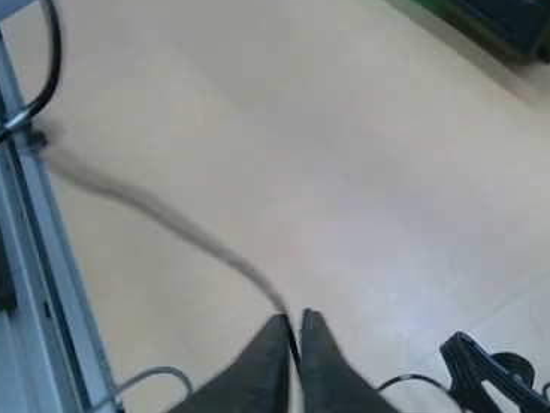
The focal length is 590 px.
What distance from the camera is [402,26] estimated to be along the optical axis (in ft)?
1.236

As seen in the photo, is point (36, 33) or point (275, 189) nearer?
point (275, 189)

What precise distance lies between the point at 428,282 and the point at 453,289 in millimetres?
12

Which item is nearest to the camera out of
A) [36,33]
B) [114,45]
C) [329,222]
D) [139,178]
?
[329,222]

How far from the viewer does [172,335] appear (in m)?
0.304

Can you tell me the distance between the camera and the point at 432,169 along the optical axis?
12.00 inches

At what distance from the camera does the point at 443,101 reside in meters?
0.329

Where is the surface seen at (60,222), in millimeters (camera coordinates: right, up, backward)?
(-136, -10, -385)

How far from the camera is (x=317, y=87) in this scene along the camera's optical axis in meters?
0.372

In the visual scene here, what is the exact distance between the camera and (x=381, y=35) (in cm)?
37.9

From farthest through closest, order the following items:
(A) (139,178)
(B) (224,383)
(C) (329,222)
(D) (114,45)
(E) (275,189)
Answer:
1. (D) (114,45)
2. (A) (139,178)
3. (E) (275,189)
4. (C) (329,222)
5. (B) (224,383)

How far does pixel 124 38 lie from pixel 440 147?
28.7 centimetres

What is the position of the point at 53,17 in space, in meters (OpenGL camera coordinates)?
(-0.193, 0.164, -0.540)

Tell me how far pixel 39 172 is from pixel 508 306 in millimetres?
322

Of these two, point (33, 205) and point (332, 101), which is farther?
point (33, 205)

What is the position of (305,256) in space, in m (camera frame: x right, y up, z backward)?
(0.016, -0.026, -0.302)

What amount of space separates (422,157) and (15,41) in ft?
1.321

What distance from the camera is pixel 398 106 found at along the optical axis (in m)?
0.339

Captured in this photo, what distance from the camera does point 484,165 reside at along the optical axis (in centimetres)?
29.5

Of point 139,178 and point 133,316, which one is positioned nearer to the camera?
point 133,316

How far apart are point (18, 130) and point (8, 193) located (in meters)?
0.076

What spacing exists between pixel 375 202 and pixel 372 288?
5.0cm

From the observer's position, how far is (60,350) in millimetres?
324
